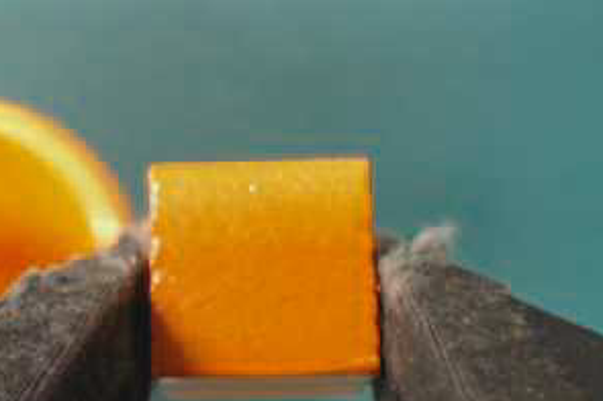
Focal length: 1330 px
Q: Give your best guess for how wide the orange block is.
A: 0.025 m.
